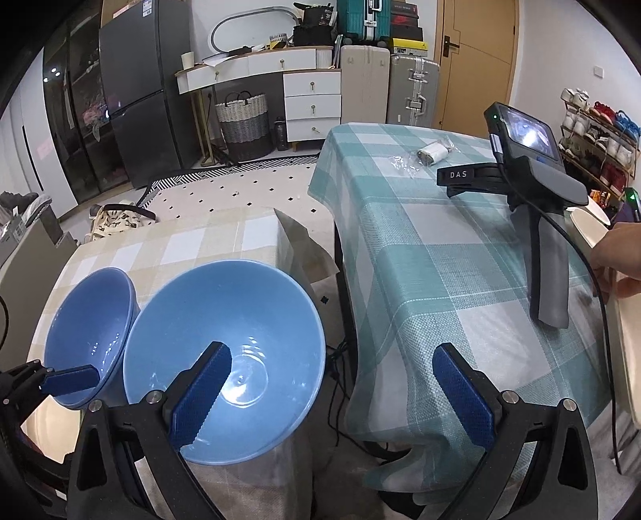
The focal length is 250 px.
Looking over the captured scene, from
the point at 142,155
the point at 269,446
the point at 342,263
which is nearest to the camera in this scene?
the point at 269,446

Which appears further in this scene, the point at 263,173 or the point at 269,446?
the point at 263,173

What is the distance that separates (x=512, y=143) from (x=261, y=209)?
388 millimetres

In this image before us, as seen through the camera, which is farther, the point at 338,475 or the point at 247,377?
the point at 338,475

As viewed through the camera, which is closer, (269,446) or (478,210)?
(269,446)

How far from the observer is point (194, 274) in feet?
0.67

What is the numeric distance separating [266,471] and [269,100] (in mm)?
1875

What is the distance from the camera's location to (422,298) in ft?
0.61

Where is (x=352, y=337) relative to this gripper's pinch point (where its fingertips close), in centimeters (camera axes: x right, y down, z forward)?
(5.3, 12.3, 50.9)

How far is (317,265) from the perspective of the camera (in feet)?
2.06

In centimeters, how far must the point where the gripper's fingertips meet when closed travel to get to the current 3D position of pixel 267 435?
9.0

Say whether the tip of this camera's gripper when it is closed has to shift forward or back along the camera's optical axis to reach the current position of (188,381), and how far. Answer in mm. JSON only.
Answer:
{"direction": "back", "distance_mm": 54}

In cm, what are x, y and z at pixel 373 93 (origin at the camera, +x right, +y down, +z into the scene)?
(25.7, -113.5, 119.2)

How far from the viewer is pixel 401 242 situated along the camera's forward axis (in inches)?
8.98

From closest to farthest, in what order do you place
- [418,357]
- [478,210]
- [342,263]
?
1. [418,357]
2. [478,210]
3. [342,263]

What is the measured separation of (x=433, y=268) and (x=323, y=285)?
0.57 metres

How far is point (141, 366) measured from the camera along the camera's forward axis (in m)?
0.15

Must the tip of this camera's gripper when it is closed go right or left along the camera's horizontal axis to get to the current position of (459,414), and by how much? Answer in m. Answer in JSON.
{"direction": "right", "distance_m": 0.050}

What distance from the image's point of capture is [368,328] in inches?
11.70

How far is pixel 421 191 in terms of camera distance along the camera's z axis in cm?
29.9

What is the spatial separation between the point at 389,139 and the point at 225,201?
93.2cm

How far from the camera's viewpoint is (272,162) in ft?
4.57

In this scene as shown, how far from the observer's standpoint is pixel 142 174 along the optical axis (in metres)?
1.28

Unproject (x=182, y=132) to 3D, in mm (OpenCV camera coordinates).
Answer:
(-1023, -994, 1237)

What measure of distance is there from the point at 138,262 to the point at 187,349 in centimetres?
26.4

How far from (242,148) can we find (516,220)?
1617mm

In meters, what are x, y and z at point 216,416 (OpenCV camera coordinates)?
(-0.100, 0.121, 0.170)
